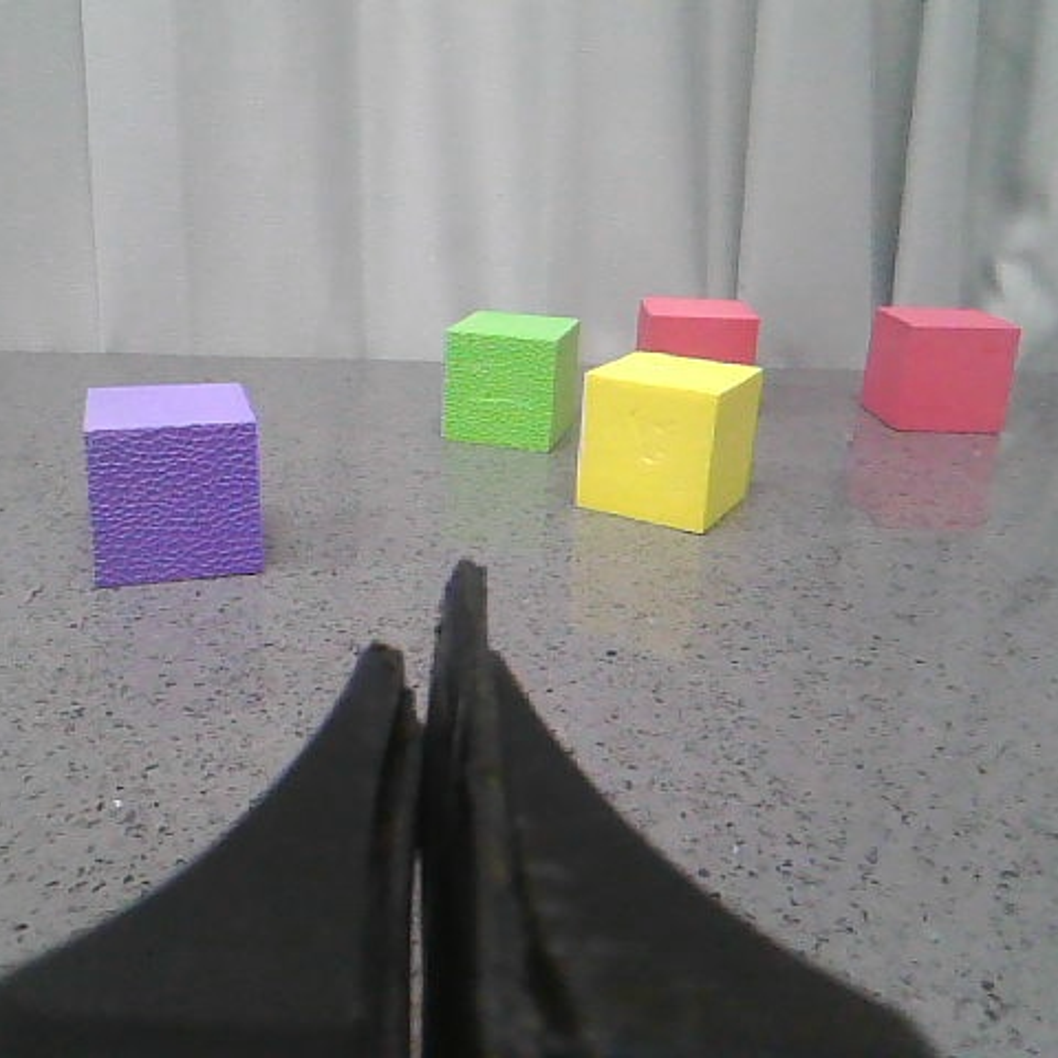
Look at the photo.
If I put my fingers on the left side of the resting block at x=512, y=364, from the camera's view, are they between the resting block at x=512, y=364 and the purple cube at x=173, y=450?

yes

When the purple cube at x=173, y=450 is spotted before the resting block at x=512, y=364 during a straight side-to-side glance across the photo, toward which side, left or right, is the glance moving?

right

